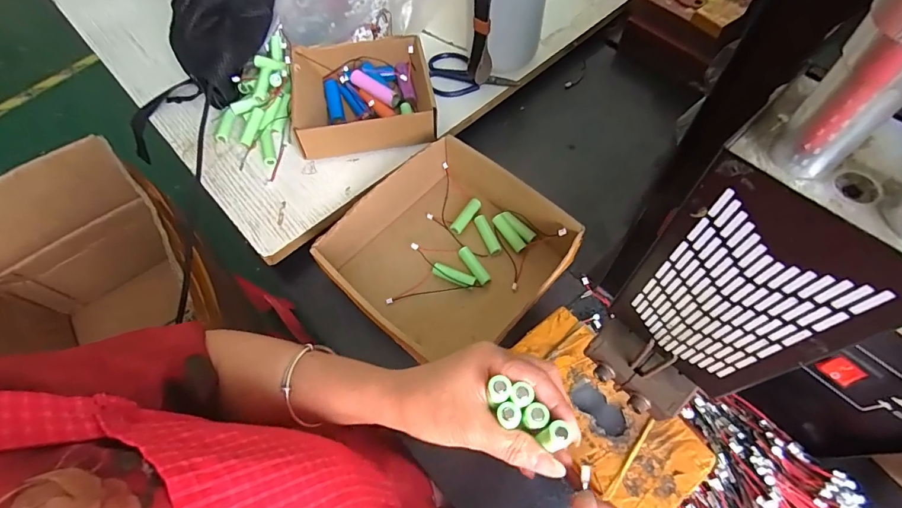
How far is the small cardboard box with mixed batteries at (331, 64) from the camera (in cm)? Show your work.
Opposite edges: (291, 103), (435, 103)
Physical size ≈ 17.8 cm
Size in pixels = 435 − 291 = 144 px
Focal length ≈ 440 px
Depth = focal length × physical size / size in pixels = 440 × 17.8 / 144 = 54.4 cm
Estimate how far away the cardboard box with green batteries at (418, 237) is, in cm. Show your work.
Opposite edges: (516, 176), (379, 328)
Physical size ≈ 22.2 cm
Size in pixels = √((516 − 379)² + (328 − 176)²) = 205 px
Depth = focal length × physical size / size in pixels = 440 × 22.2 / 205 = 47.6 cm
